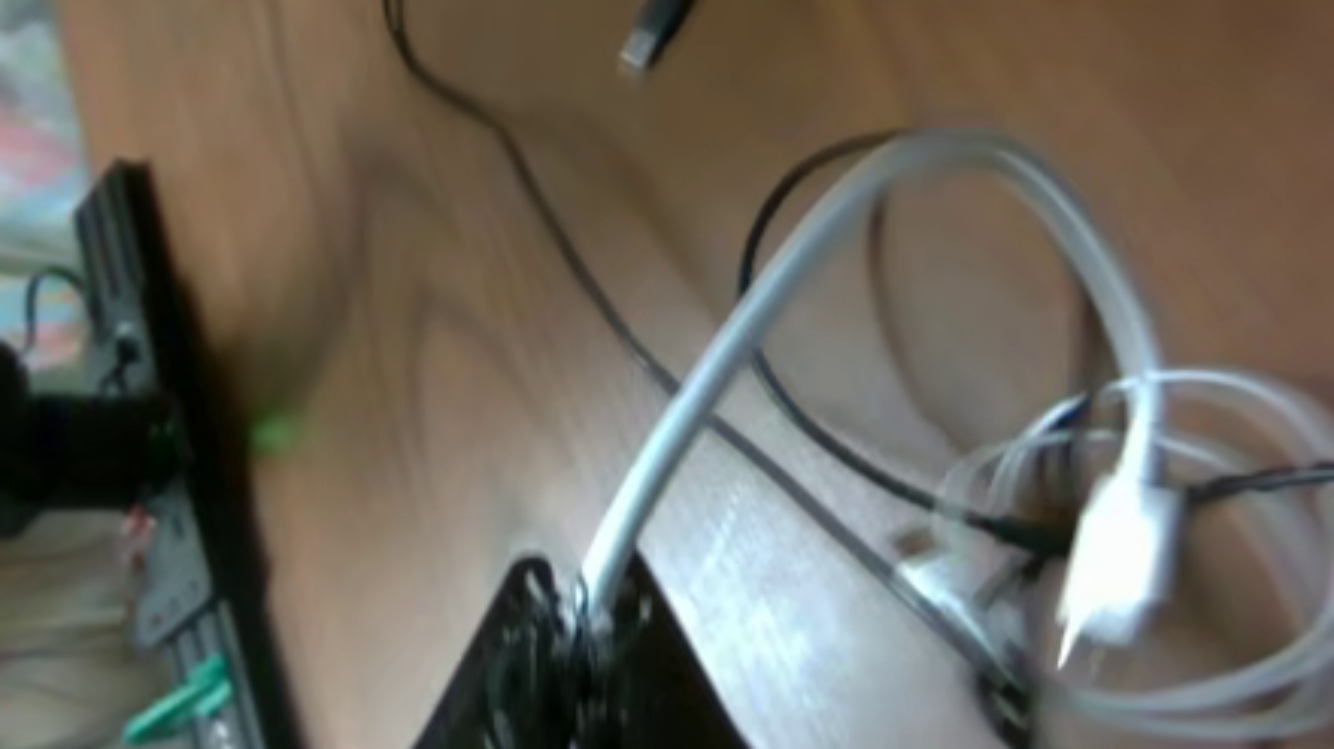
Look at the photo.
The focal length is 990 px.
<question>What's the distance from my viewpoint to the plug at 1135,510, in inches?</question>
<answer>11.0</answer>
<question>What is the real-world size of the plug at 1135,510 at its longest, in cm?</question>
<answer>4.8</answer>
